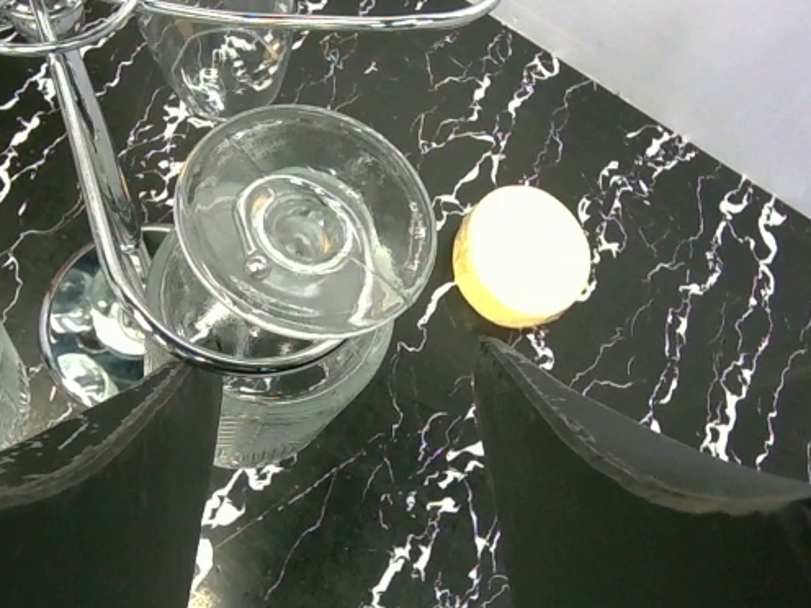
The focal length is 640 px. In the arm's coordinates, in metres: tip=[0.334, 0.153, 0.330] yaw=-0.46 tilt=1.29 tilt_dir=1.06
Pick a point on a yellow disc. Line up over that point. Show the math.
Yellow disc: pixel (522, 257)
Where the gripper would land: (274, 487)
Gap right in the picture ≈ 0.178 m
Gap up in the picture ≈ 0.165 m
Picture right, in the arm's axes = (cos(yaw), sin(yaw)) = (cos(-0.46), sin(-0.46)) = (0.896, -0.444)
Picture up, in the arm's axes = (-sin(yaw), cos(yaw)) = (0.444, 0.896)
Move = gap right × picture right + gap up × picture up = 0.178 × (0.896, -0.444) + 0.165 × (0.444, 0.896) = (0.233, 0.069) m
New position = tip + move = (0.334, 0.153) + (0.233, 0.069) = (0.567, 0.222) m
Distance to move = √(0.233² + 0.069²) = 0.243 m
Lined up to begin with (within 0.02 m)? 0.243 ≥ 0.02, so no
